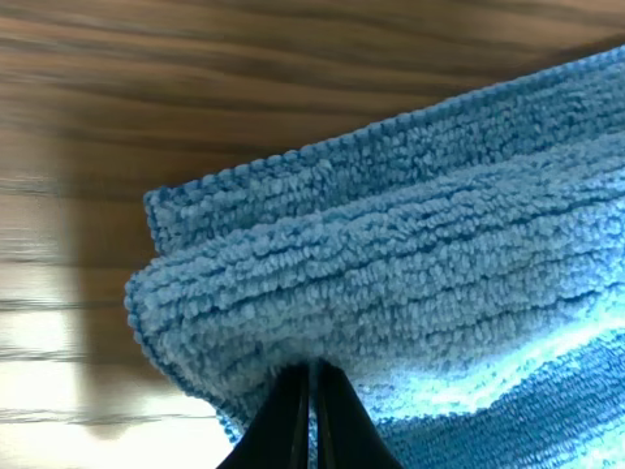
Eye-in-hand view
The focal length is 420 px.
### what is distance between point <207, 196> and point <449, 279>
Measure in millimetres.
Looks like 52 millimetres.

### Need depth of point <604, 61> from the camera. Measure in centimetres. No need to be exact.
Roughly 11 centimetres.

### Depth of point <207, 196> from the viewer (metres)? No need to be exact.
About 0.09 metres.

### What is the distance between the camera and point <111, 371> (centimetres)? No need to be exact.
Close to 9 centimetres.

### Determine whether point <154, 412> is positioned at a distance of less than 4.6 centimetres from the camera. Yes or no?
no

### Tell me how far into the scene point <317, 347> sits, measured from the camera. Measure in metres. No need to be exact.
That's 0.08 metres.

